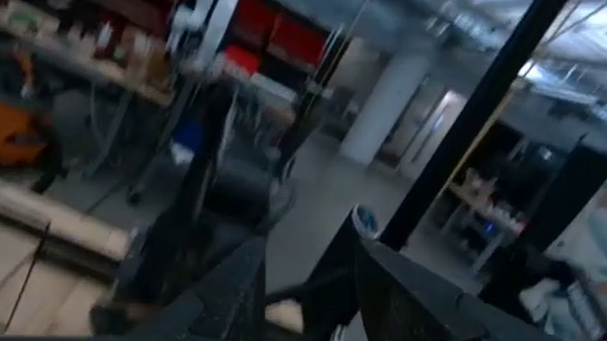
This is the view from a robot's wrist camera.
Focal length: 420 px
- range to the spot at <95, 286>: 73.0cm
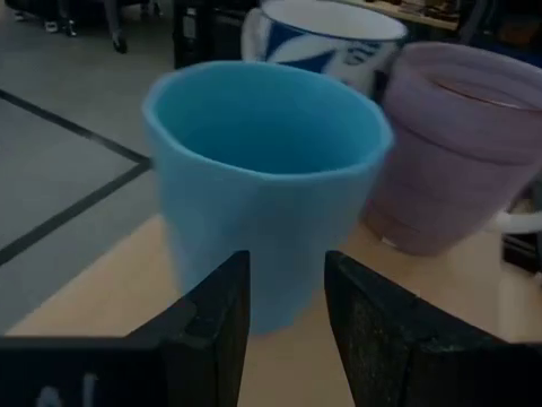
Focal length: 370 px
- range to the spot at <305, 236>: 11.9cm
